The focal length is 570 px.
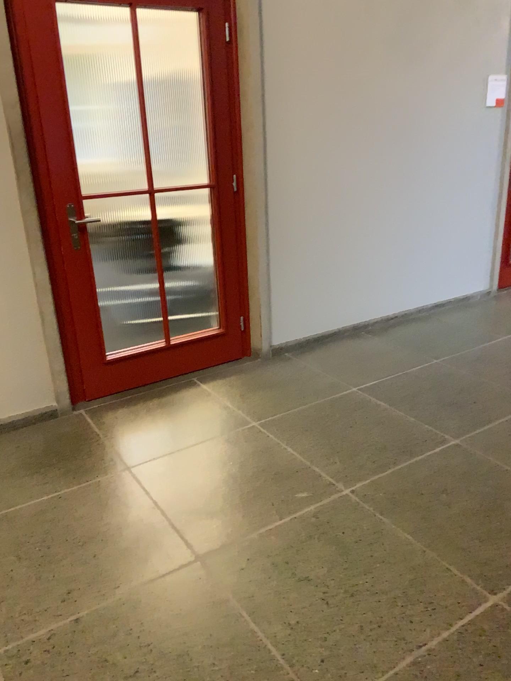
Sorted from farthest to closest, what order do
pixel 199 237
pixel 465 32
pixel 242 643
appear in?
pixel 199 237 > pixel 465 32 > pixel 242 643

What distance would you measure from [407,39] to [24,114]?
245 centimetres

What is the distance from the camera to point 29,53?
2527 millimetres

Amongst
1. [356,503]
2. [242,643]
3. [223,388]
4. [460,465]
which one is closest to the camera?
[242,643]

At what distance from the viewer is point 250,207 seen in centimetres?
334

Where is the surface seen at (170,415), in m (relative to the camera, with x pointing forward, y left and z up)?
(2.95, 0.44, -0.43)

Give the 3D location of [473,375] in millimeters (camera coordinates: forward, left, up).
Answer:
(3266, -1266, -243)

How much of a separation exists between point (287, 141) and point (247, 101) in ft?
1.12

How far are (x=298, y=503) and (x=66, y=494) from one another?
3.12ft

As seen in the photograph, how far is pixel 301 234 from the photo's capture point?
3.58 m

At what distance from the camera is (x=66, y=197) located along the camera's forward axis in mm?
2791

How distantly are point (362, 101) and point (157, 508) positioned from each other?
275 cm

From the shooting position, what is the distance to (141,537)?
2.07 metres

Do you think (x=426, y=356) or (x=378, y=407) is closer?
(x=378, y=407)

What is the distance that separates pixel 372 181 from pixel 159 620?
9.89 feet

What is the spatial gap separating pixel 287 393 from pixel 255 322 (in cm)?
61

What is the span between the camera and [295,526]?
2.10 m

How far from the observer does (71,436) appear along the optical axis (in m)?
2.79

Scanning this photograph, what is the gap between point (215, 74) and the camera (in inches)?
122

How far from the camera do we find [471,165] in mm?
4289

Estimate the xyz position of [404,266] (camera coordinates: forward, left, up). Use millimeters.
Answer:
(4184, -1110, 496)

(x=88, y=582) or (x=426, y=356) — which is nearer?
(x=88, y=582)

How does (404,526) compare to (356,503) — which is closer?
(404,526)
